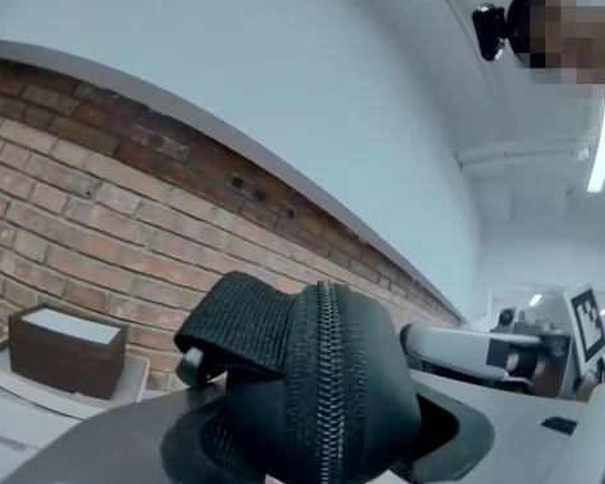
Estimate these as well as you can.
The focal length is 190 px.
estimated 3D distance, point (319, 276) to point (239, 234) - 322 mm
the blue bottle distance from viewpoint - not in this picture
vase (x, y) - not found
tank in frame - no
zip in frame - yes
